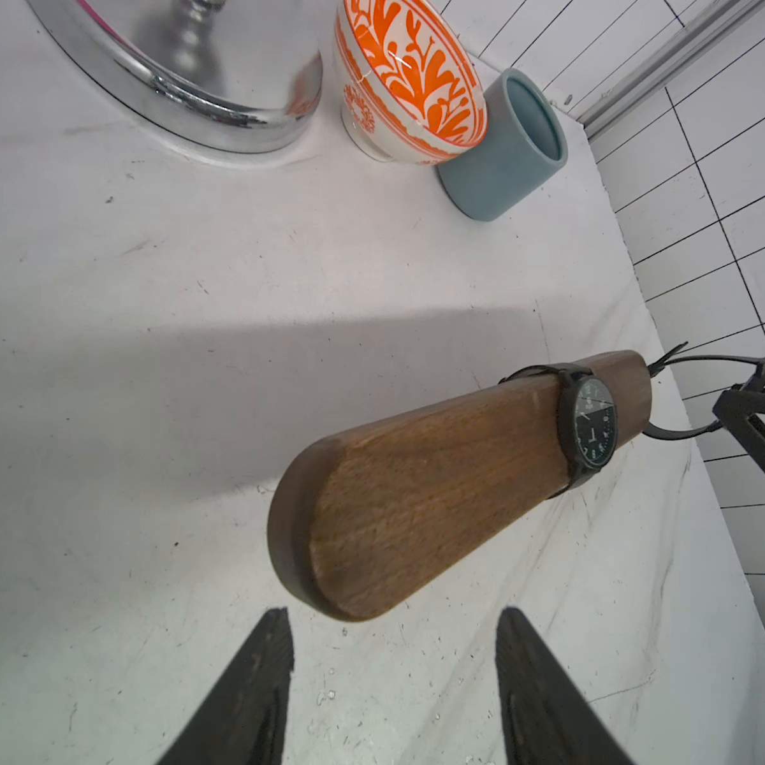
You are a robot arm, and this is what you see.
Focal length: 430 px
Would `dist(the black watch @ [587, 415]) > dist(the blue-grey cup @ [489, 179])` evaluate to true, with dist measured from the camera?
no
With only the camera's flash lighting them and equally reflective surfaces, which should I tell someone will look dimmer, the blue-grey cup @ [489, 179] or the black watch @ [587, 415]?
the blue-grey cup
